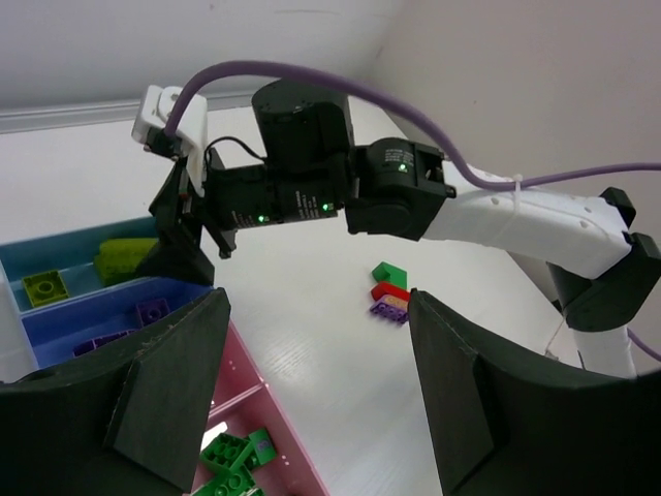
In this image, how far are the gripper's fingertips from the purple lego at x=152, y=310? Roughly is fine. 35 centimeters
